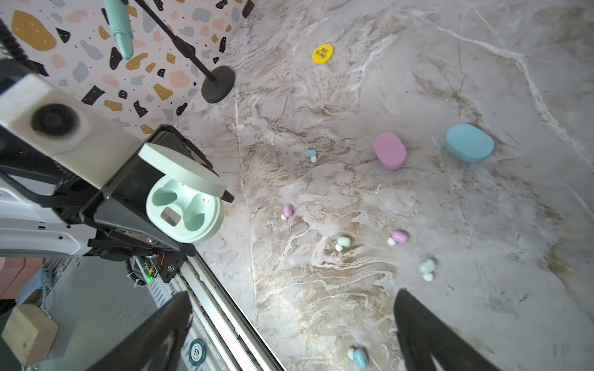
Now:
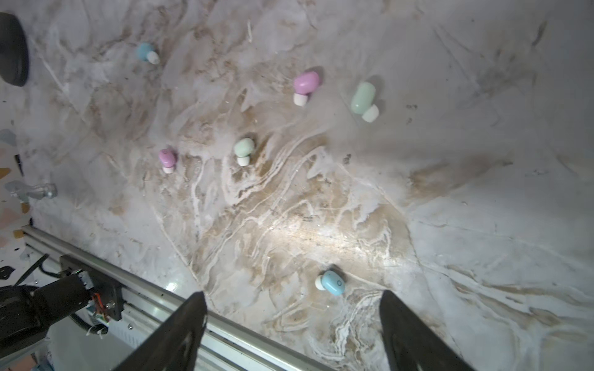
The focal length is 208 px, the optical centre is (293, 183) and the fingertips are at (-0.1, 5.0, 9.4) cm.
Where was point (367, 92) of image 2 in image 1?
[431, 266]
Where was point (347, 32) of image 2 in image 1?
[431, 229]
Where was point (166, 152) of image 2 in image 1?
[290, 208]
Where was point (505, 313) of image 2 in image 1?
out of view
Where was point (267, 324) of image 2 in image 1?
[292, 360]
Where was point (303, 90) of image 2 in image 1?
[396, 239]
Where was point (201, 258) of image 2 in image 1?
[268, 283]
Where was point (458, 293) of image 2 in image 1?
out of view
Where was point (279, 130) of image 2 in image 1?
[369, 246]
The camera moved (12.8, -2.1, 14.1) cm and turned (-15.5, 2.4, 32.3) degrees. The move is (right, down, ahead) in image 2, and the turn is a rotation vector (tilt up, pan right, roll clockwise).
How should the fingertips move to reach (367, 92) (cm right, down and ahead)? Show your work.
Same point in image 1: (431, 266)
Lens distortion: small
Without the rotation = (431, 266) rotated by (15.5, -2.4, -32.3) degrees = (423, 129)
Shift in x = 423 - 367 = 56 px
Pixels from centre = 423 - 293 = 130 px
Depth = (focal length × move right - pixels from centre × move ahead) / shift = (208 × 12.8 - 130 × 14.1) / 56 = (2662.4 - 1833) / 56 = 829.4 / 56 = 14.8 cm
Right of the camera ≈ 5.3 cm
Down from the camera ≈ -6.1 cm
Offset = (right, down, depth) - fingertips = (5.3, -6.1, 14.8) - (-0.1, 5.0, 9.4) = (5.4, -11.1, 5.4) cm
Between the fingers? no
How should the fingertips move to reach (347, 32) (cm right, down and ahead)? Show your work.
Same point in image 1: (431, 229)
Lens distortion: small, but non-square pixels can throw off triangulation
Depth by eye ≈ 16.2 cm
Right of the camera ≈ 4.3 cm
Down from the camera ≈ -11.1 cm
Offset = (right, down, depth) - fingertips = (4.3, -11.1, 16.2) - (-0.1, 5.0, 9.4) = (4.4, -16.1, 6.8) cm
Between the fingers? no
